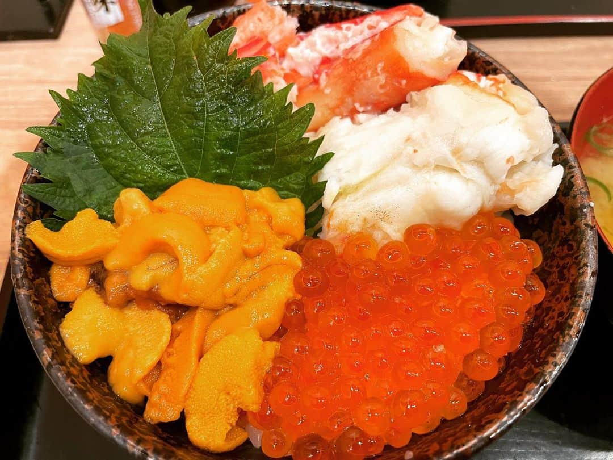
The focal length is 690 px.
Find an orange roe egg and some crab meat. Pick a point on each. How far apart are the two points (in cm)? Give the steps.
Orange roe egg: pixel (360, 247), depth: about 15.2 cm
Crab meat: pixel (439, 159), depth: about 16.2 cm
Offset in the image plane: about 2.8 cm
Depth offset = 16.2 - 15.2 = 1.0 cm
Distance = sqrt(offset in the image plane^2 + depth offset^2) = sqrt(2.8^2 + 1.0^2) = 3.0 cm
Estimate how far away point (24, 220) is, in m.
0.155
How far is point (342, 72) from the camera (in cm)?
17.9
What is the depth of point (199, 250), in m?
0.145
